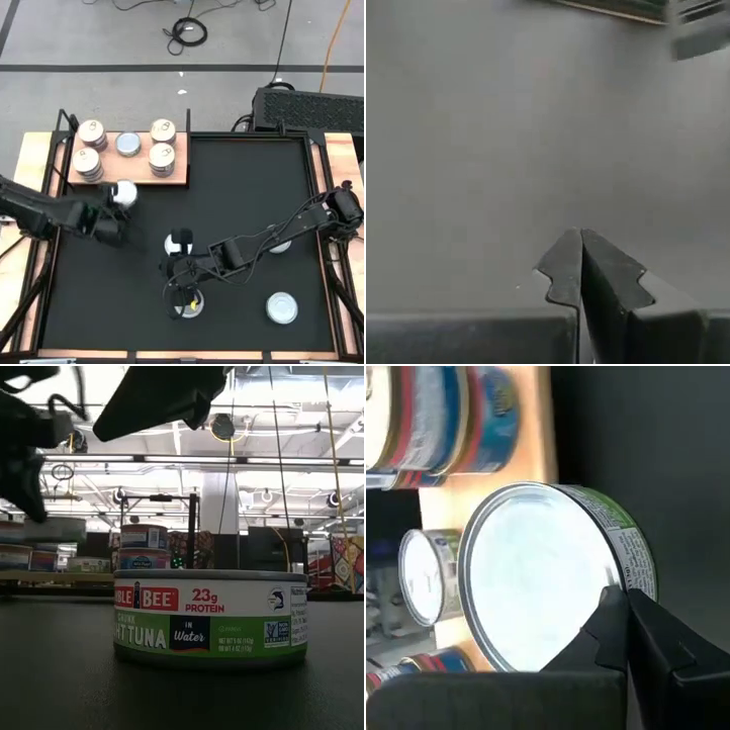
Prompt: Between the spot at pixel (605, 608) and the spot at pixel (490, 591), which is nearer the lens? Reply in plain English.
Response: The closer one is the spot at pixel (605, 608).

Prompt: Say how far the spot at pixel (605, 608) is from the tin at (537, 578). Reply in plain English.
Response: Around 5.3 cm.

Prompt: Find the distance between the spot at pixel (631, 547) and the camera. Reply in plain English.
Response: The spot at pixel (631, 547) sits about 11.4 cm away.

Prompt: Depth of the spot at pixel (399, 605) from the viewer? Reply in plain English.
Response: It's about 280.5 cm away.

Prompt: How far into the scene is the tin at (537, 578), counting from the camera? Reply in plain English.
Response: 13.5 cm or so.

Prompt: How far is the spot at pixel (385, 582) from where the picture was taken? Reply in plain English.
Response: Around 272.3 cm.

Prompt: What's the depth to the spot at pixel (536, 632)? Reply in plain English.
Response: About 13.8 cm.

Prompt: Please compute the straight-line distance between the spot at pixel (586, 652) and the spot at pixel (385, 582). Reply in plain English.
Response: ~294.8 cm

